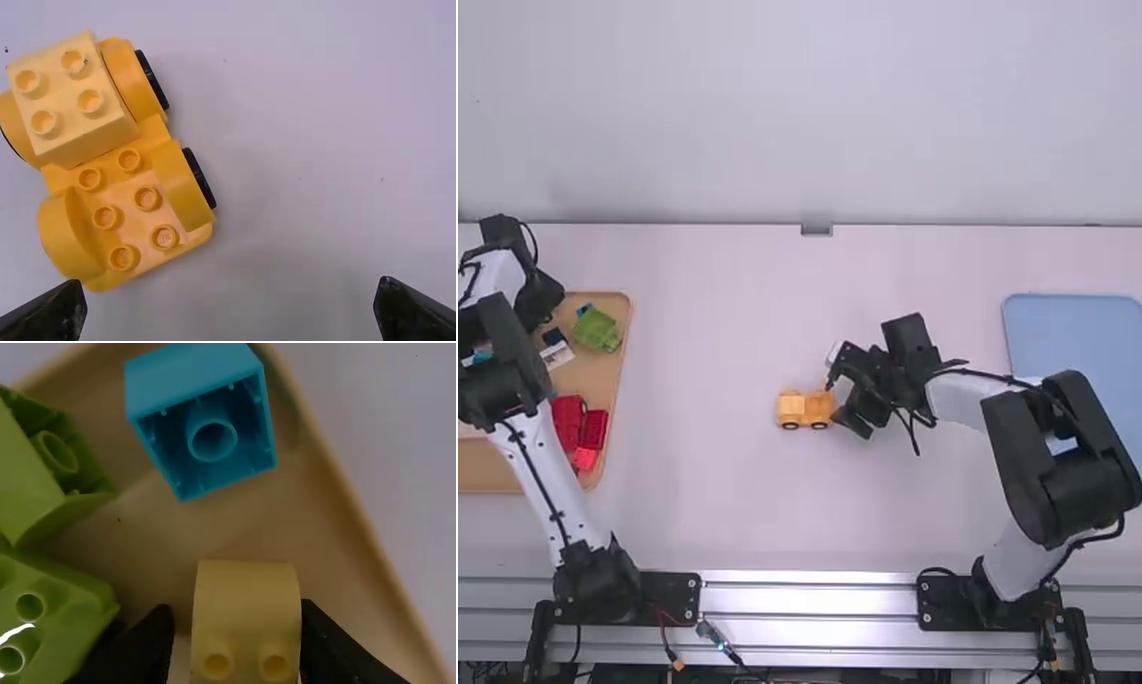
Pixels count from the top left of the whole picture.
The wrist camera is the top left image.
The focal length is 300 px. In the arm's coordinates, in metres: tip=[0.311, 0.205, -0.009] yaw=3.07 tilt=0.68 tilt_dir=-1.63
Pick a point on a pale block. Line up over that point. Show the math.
Pale block: at (75, 99)
Where the gripper would land: (232, 286)
Gap right in the picture ≈ -0.050 m
Gap up in the picture ≈ 0.062 m
Picture right, in the arm's axes = (cos(yaw), sin(yaw)) = (cos(3.07), sin(3.07)) = (-0.997, 0.072)
Picture up, in the arm's axes = (-sin(yaw), cos(yaw)) = (-0.072, -0.997)
Move = gap right × picture right + gap up × picture up = -0.050 × (-0.997, 0.072) + 0.062 × (-0.072, -0.997) = (0.045, -0.065) m
Target = tip + move = (0.311, 0.205) + (0.045, -0.065) = (0.356, 0.140) m
Distance to move = √(0.045² + (-0.065)²) = 0.079 m
Lined up before the move (within 0.02 m)? 0.079 ≥ 0.02, so no
